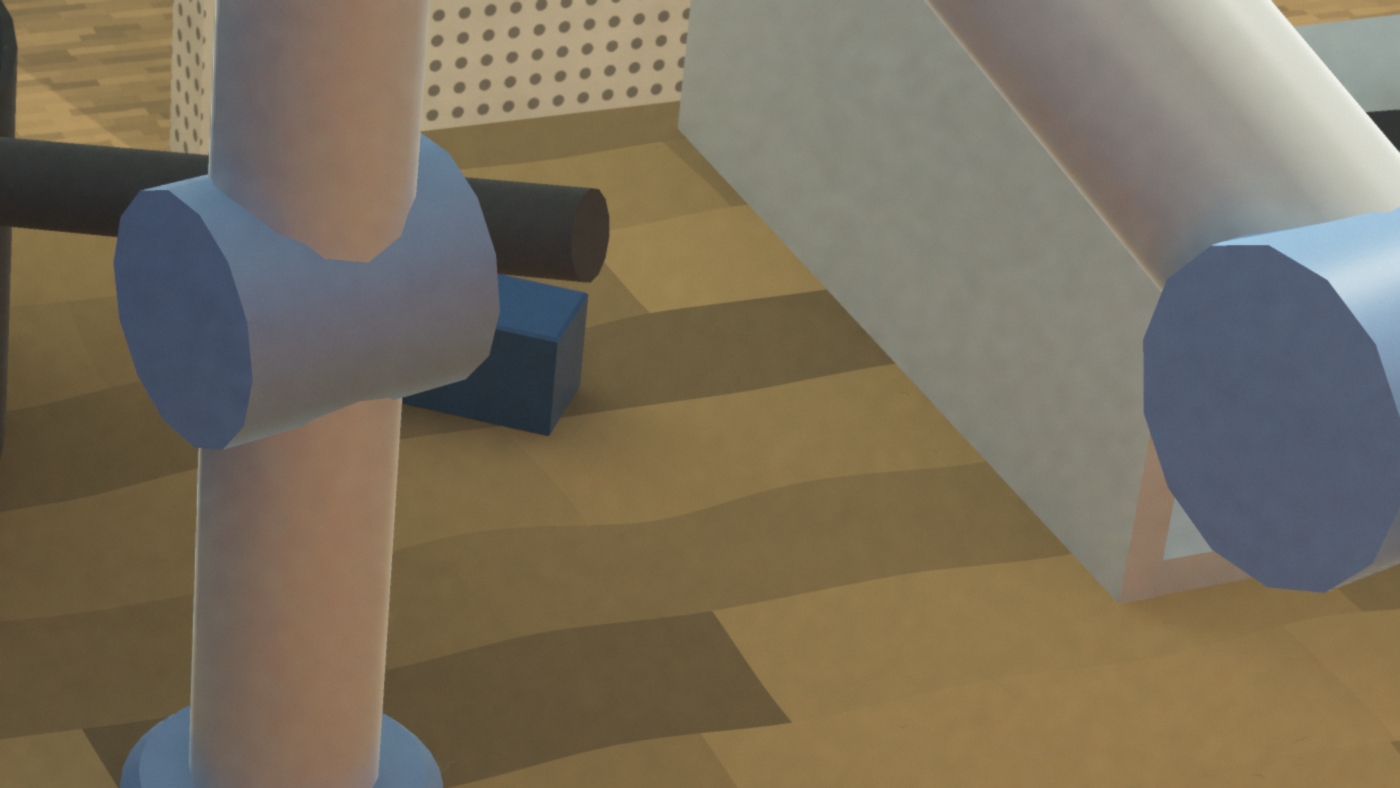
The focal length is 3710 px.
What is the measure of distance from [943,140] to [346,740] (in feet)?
1.013

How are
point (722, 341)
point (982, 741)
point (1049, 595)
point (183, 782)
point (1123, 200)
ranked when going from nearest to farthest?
point (1123, 200)
point (183, 782)
point (982, 741)
point (1049, 595)
point (722, 341)

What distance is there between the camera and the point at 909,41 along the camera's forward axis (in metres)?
1.045

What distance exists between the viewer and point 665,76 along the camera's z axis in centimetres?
254.7

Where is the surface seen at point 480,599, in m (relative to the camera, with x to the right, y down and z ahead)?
(-0.056, 0.053, 0.955)

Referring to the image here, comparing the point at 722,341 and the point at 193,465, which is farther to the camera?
the point at 722,341

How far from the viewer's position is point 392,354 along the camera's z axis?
751 millimetres

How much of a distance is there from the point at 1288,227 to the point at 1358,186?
1.3cm

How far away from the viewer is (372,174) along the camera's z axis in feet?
2.401

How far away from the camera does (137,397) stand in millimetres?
1024

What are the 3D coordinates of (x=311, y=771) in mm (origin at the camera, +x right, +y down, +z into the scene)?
(-84, 82, 803)

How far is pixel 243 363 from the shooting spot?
73.1cm

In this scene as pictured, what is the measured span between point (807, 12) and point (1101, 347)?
0.591 ft

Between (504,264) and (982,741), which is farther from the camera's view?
(982,741)

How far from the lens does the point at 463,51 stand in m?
2.467

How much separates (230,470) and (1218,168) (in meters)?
0.273

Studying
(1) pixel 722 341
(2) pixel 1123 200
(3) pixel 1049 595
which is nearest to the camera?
(2) pixel 1123 200

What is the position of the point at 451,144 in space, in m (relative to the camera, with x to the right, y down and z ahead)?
(-0.079, -0.079, 1.174)

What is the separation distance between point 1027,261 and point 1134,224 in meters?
0.425

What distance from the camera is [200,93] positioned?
2.401 m

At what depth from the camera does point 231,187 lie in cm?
73.6

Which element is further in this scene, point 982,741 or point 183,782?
point 982,741

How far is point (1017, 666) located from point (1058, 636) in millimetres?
19
